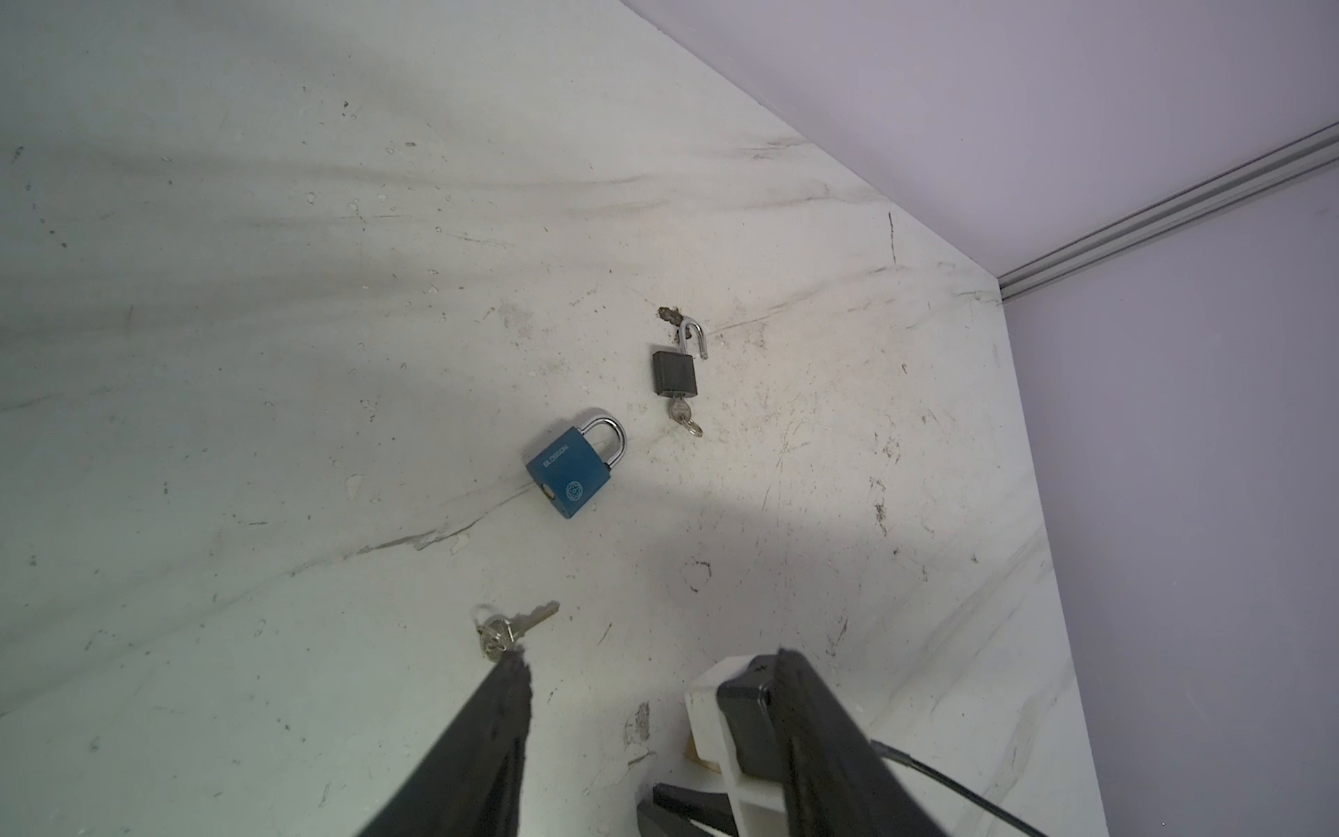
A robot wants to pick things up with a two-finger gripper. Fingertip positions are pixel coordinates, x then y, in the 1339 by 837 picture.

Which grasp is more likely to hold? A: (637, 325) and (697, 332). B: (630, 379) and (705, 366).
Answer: B

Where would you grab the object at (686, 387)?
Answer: [[638, 362], [700, 373]]

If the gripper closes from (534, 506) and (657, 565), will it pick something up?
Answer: No

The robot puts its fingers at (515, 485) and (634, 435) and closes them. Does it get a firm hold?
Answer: Yes

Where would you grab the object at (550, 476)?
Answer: [[552, 417], [612, 498]]

